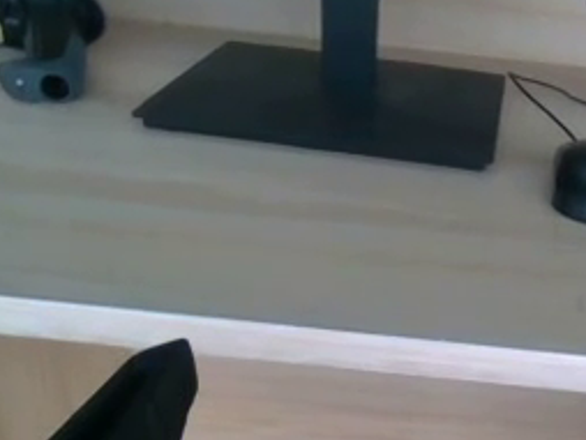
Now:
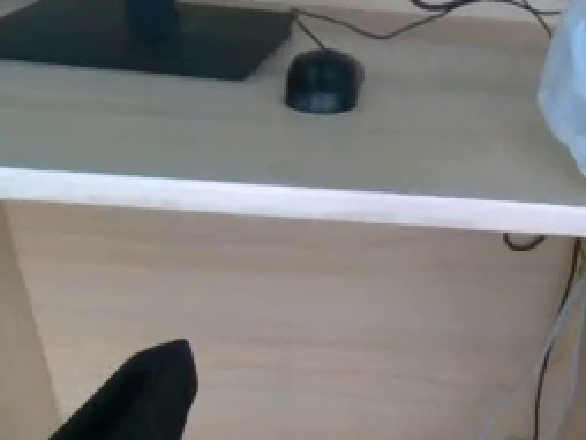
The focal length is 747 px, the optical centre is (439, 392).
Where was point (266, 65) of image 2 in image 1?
[502, 149]
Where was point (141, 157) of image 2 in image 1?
[435, 299]
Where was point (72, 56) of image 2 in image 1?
[278, 132]
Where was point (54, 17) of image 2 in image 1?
[232, 74]
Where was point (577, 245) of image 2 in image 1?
out of view
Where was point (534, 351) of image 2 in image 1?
out of view
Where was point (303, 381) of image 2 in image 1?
out of view
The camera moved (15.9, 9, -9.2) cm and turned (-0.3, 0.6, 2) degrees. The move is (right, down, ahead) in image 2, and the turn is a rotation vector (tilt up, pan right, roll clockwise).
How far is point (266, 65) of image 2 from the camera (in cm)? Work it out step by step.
Match in image 1: (502, 149)
Lens distortion: small
Corrected for the turn = (502, 149) rotated by (0.3, -0.6, -2) degrees = (486, 143)
Disparity in x = 486 - 266 = 220 px
Pixels from centre = 486 - 439 = 47 px
Depth = (focal length * move right - pixels from centre * move ahead) / disparity = (747 * 15.9 - 47 * (-9.2)) / 220 = (11877.3 - (-432.4)) / 220 = 12309.7 / 220 = 56.0 cm
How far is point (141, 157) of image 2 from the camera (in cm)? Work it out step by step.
Match in image 1: (435, 299)
Lens distortion: small
Corrected for the turn = (435, 299) rotated by (0.3, -0.6, -2) degrees = (424, 295)
Disparity in x = 424 - 141 = 283 px
Pixels from centre = 424 - 439 = -15 px
Depth = (focal length * move right - pixels from centre * move ahead) / disparity = (747 * 15.9 - (-15) * (-9.2)) / 283 = (11877.3 - 138) / 283 = 11739.3 / 283 = 41.5 cm
